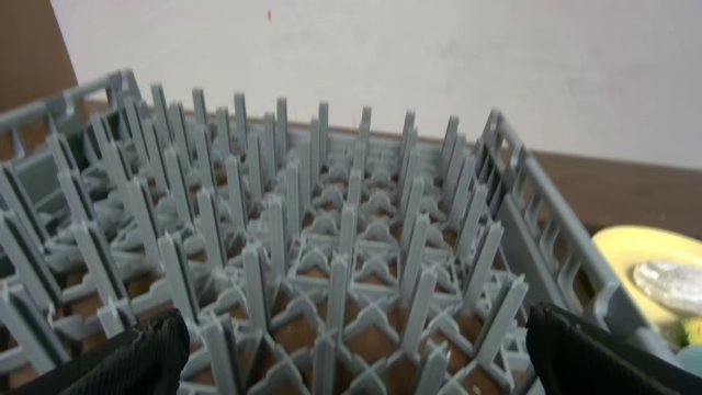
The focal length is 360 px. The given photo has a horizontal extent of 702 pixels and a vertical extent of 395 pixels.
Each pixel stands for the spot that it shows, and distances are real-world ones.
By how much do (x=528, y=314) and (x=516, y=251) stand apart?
0.191 ft

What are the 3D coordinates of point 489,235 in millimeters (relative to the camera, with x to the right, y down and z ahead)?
(96, 26, 253)

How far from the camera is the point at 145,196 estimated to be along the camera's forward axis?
268 millimetres

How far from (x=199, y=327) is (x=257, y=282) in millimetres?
72

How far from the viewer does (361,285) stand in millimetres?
297

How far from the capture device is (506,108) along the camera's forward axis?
569mm

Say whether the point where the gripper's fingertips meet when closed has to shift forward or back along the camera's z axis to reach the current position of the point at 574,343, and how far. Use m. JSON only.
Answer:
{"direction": "back", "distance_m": 0.019}

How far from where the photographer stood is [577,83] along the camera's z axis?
21.36 inches

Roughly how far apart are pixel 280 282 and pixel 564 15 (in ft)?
1.718

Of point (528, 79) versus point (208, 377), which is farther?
point (528, 79)

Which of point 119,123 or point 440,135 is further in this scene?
point 440,135

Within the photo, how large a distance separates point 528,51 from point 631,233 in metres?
0.295

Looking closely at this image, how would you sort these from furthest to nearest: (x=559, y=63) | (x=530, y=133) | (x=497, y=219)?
(x=530, y=133) > (x=559, y=63) > (x=497, y=219)

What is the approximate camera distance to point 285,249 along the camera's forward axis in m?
0.287

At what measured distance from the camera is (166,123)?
44.2cm

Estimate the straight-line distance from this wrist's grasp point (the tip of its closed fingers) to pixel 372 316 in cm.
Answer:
19.1

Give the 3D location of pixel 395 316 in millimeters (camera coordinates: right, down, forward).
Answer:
(33, 96, 288)

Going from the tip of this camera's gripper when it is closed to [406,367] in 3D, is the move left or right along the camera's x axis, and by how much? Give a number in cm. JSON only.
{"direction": "right", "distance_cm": 3.8}

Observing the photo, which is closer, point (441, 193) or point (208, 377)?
point (208, 377)

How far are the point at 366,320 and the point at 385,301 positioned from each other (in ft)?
0.070

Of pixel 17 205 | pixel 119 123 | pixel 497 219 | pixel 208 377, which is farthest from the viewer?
pixel 119 123

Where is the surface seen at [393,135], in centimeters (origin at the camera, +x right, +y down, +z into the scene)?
(6.5, -10.4, 59.6)

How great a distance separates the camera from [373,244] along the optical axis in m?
0.342

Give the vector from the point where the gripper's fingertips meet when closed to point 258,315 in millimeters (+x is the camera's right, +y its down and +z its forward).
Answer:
(-64, 46, 148)

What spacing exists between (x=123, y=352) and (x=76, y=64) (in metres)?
0.681

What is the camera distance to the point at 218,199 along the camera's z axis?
15.17 inches

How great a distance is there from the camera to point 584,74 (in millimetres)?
535
